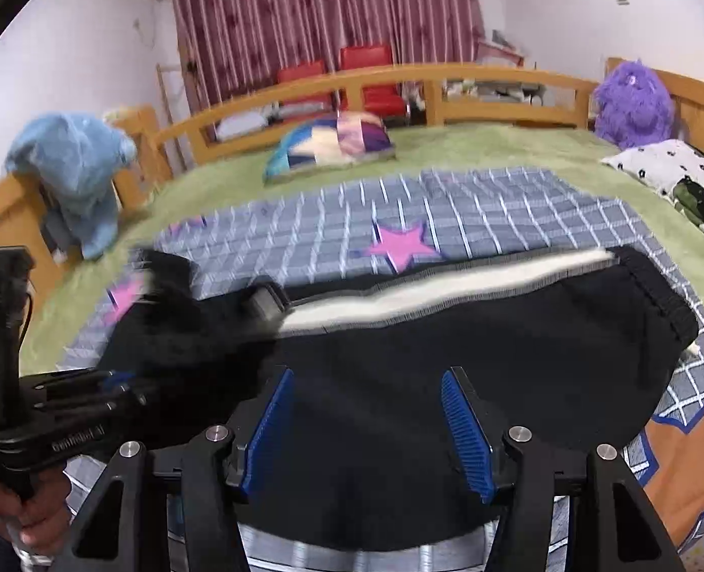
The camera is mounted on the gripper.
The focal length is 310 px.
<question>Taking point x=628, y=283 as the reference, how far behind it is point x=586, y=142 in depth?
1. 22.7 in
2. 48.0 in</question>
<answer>1. 22.7 in</answer>
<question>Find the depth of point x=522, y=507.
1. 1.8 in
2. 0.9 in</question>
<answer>1. 1.8 in</answer>
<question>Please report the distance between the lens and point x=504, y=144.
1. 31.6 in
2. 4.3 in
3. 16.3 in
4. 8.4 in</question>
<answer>1. 31.6 in</answer>
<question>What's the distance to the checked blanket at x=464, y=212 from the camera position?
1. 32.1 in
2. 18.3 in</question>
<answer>2. 18.3 in</answer>
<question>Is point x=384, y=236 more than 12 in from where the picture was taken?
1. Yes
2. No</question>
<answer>1. Yes</answer>
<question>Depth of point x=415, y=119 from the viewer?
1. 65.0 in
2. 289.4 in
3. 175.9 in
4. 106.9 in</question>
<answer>1. 65.0 in</answer>
